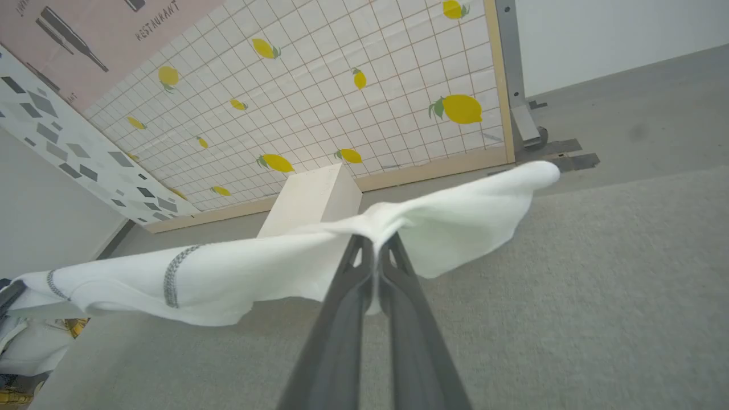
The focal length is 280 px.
closer one? the point at [94, 78] / the point at [384, 69]
Reply in plain English. The point at [384, 69] is closer to the camera.
Camera distance of the box @ [310, 199]? Answer in metres. Reply in plain English. That's 0.784 metres.
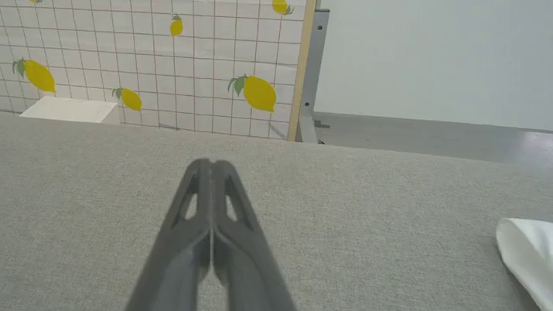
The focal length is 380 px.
closer one? the point at [221, 80] / the point at [421, 191]
Reply in plain English. The point at [421, 191] is closer to the camera.
Camera distance of the point at [305, 252]? Answer in metres. Reply in plain English. That's 0.302 metres.
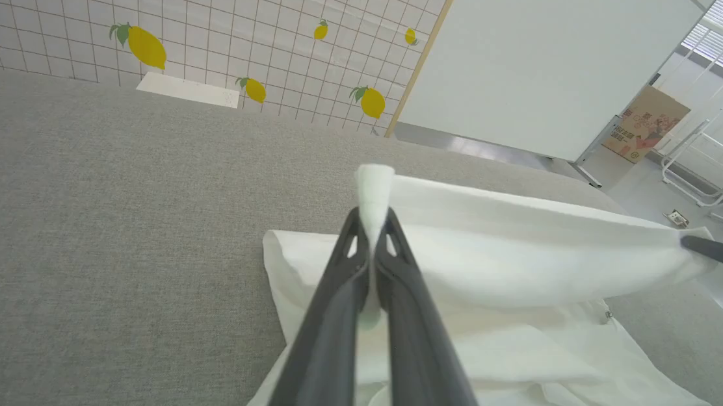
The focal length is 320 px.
closer one? the cardboard box @ [646, 124] / the point at [110, 58]
Reply in plain English. The point at [110, 58] is closer to the camera.
Camera distance of the point at [36, 30]? Answer in metres. Reply in plain English. That's 0.639 metres.
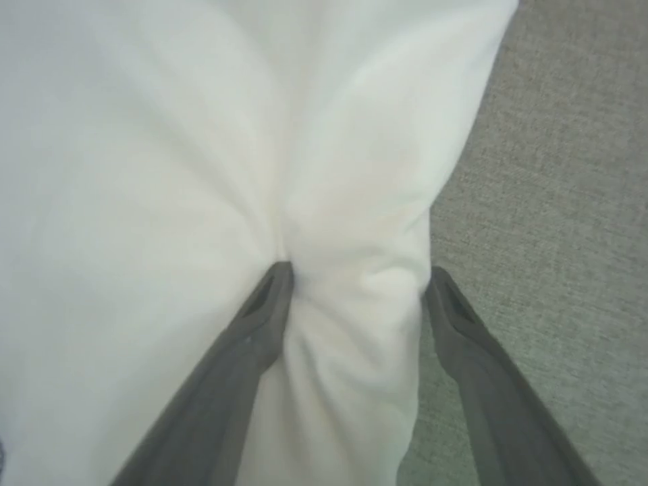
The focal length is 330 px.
Camera distance of the point at [551, 32]? Answer in metres. Reply in plain English. That's 0.101 metres.
